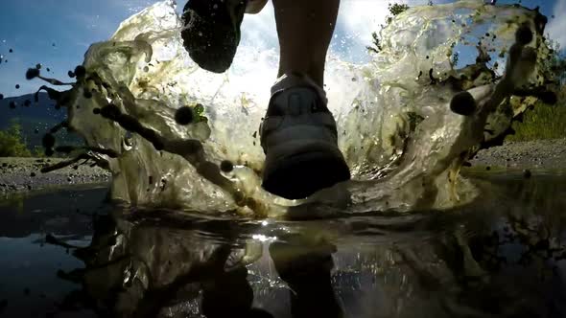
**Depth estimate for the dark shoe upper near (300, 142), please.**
67.0 centimetres

